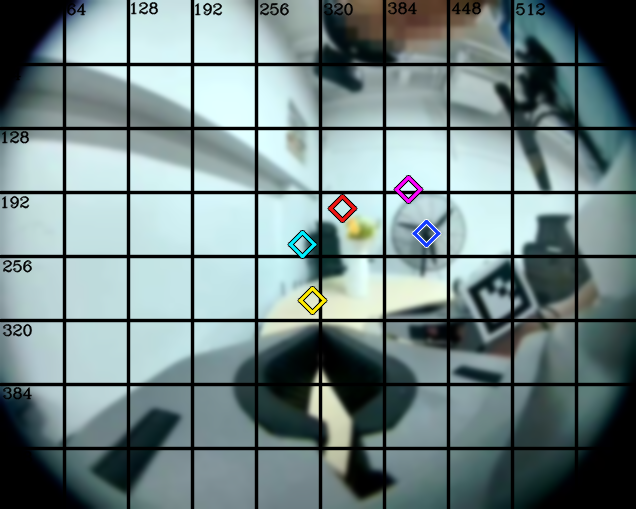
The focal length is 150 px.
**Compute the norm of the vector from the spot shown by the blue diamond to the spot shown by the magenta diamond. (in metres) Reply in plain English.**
Straight-line distance, the spot shown by the blue diamond to the spot shown by the magenta diamond: 0.7 metres.

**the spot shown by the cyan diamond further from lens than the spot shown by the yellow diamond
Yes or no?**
Yes

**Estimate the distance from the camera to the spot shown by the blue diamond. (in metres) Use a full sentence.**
The camera sees the spot shown by the blue diamond at a depth of 1.4 metres.

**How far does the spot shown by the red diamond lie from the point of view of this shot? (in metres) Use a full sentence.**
The distance from the camera to the spot shown by the red diamond comes out to 1.9 metres.

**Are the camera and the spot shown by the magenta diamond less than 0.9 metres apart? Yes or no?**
No

